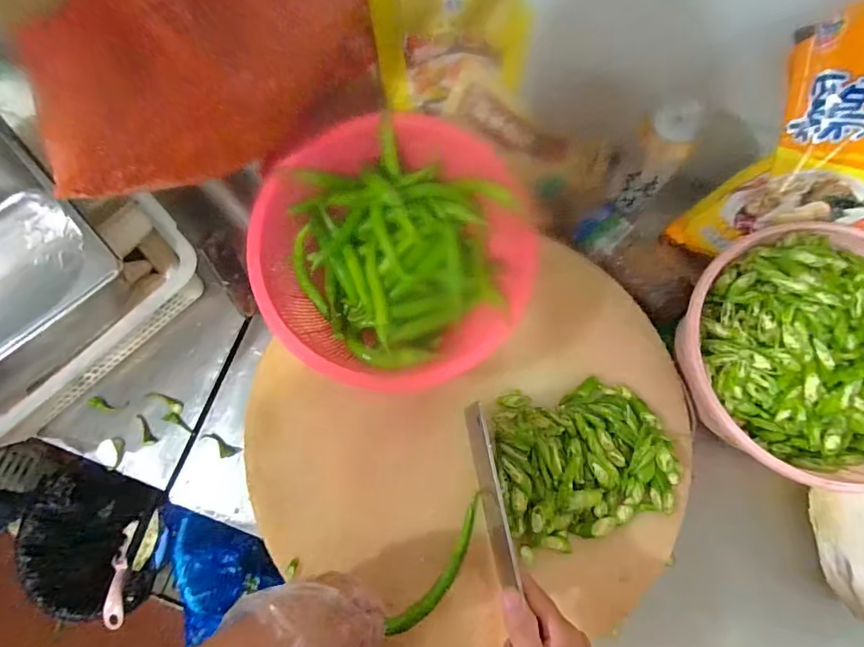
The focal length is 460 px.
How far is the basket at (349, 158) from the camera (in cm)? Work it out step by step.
Edge pixels: (246, 249), (540, 249)
True size ≈ 30.5 cm
Size in the image = 540 − 246 = 294 px
Distance = focal length × true size ÷ size in the image = 460 × 30.5 ÷ 294 = 47.7 cm
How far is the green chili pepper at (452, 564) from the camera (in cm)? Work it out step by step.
Edge pixels: (479, 499), (385, 631)
True size ≈ 15.3 cm
Size in the image = √((479 − 385)² + (631 − 499)²) = 162 px
Distance = focal length × true size ÷ size in the image = 460 × 15.3 ÷ 162 = 43.4 cm
